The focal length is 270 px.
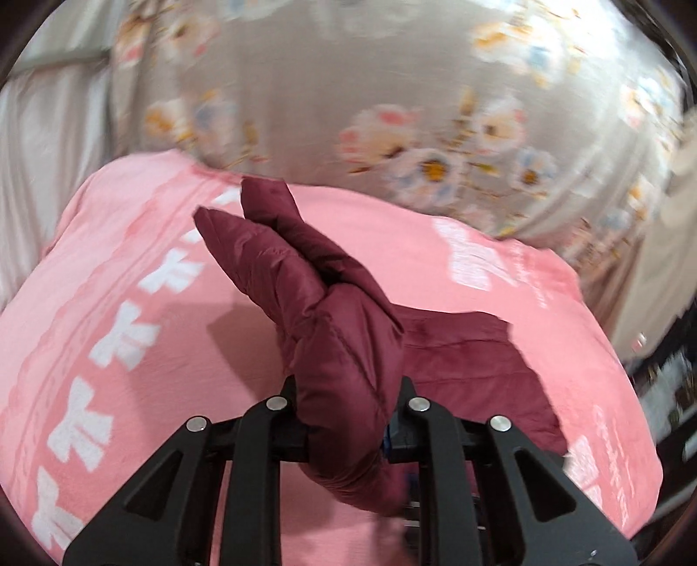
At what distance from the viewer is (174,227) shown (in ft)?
1.538

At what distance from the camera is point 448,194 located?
0.690 m

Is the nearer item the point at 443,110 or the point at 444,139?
the point at 443,110

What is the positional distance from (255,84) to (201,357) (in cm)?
56.0

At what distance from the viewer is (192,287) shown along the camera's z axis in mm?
378

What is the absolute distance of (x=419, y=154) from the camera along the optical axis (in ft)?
1.969

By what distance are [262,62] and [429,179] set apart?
512 millimetres

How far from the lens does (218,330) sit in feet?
1.093

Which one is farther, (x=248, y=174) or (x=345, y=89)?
(x=248, y=174)

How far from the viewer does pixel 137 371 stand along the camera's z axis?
24.1 centimetres

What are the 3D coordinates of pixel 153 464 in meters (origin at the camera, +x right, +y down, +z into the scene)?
(-0.051, 0.047, 0.043)

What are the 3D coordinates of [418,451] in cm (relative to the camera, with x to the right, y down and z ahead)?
(2.0, 4.8, 6.3)

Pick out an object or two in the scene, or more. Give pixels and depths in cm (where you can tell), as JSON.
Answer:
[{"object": "pink blanket", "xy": [109, 304]}, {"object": "grey floral bedcover", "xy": [392, 109], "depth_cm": 50.0}]

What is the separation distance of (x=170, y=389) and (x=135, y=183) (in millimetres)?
498

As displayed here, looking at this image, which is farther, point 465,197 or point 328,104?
point 465,197

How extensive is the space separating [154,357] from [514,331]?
0.618 metres

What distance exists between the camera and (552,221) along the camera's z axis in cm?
66.8

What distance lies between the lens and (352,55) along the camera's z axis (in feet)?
1.326
